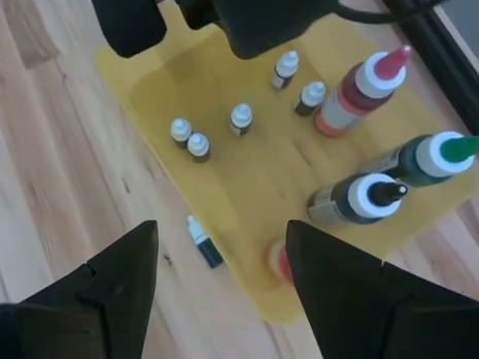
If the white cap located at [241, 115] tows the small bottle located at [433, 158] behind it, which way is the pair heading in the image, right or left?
left

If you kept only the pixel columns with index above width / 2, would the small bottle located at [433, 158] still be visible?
yes

